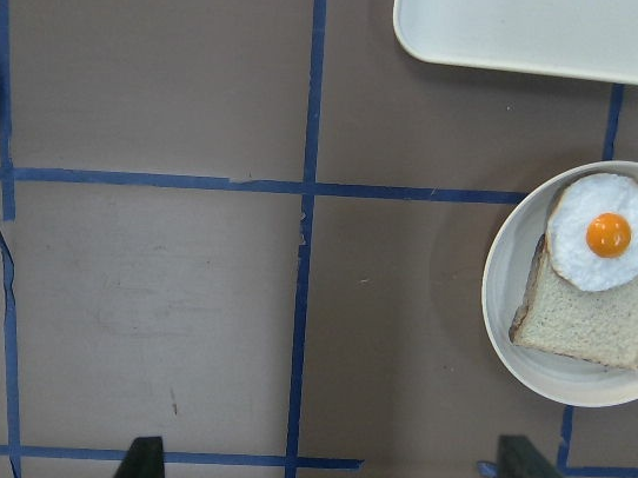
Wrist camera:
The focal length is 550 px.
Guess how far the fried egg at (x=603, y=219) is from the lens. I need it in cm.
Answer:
Around 41.5 cm
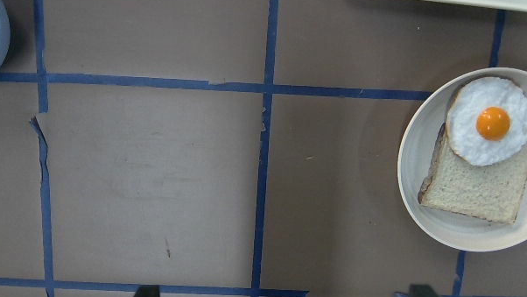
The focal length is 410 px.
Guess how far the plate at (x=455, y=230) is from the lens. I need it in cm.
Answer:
Around 45.2 cm
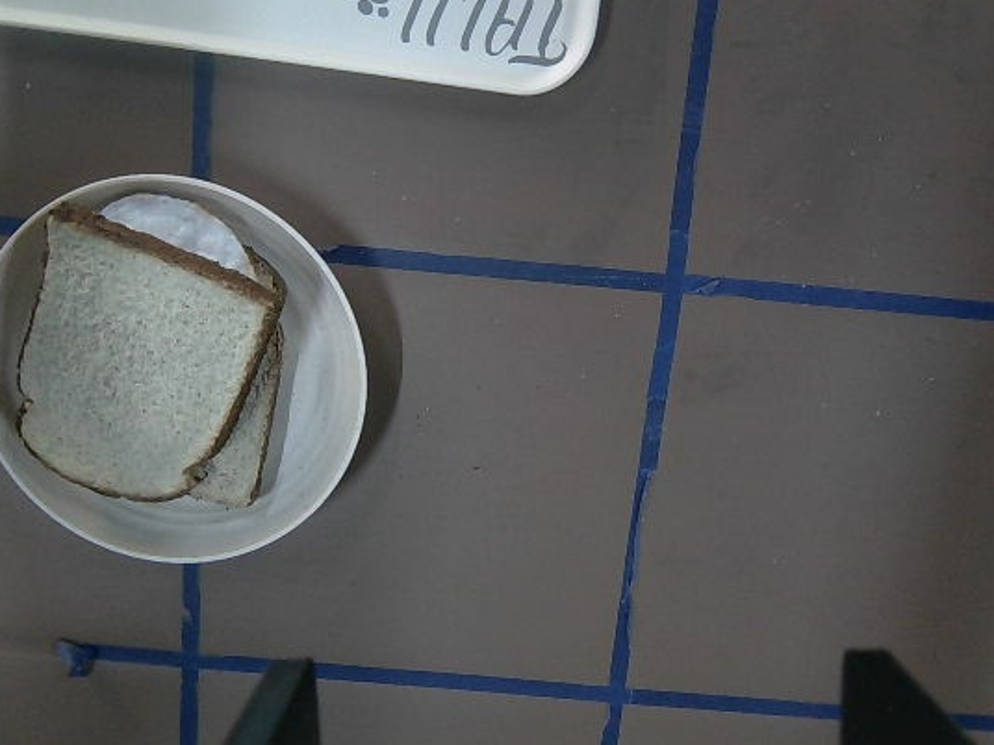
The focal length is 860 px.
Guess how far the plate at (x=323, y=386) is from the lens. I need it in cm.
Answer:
Around 44.8 cm
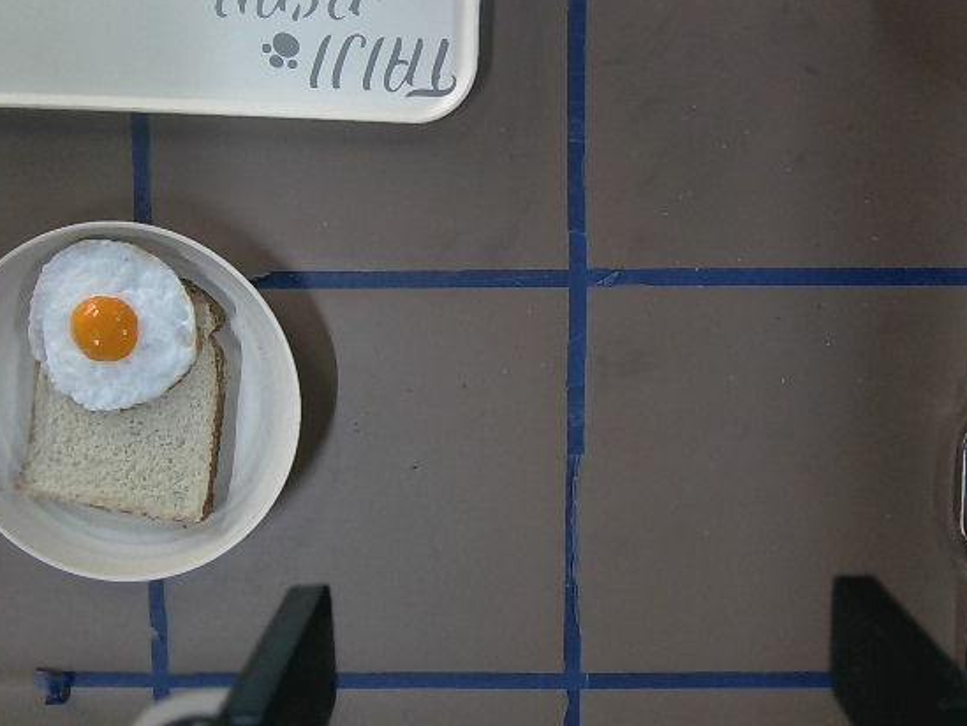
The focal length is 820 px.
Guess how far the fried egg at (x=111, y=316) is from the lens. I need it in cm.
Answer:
Around 43.2 cm
